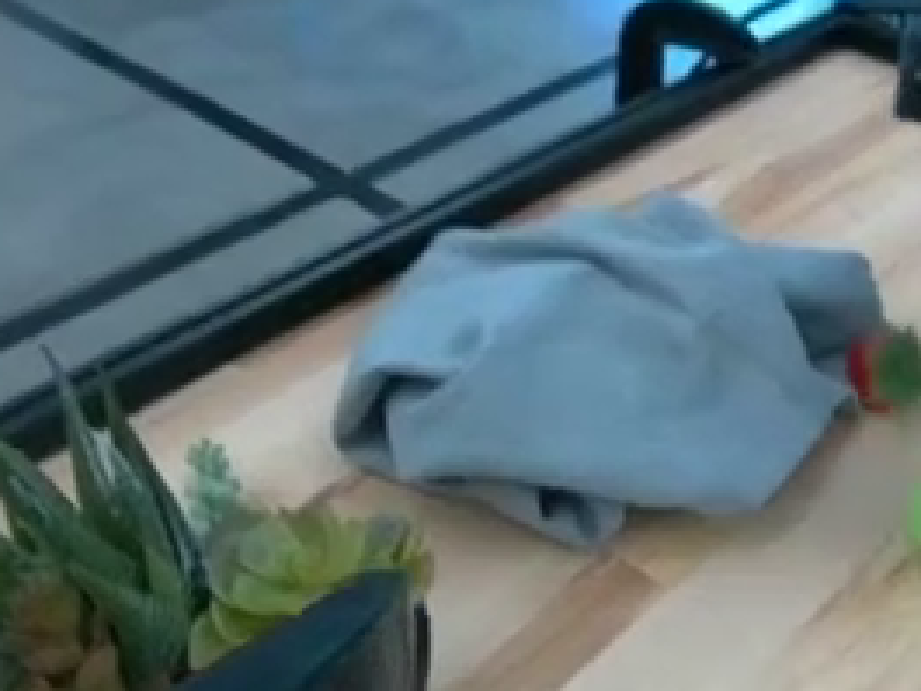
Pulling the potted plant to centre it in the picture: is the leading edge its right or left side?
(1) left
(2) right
2
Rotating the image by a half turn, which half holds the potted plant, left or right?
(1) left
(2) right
2
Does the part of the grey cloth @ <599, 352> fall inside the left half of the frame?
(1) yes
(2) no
2
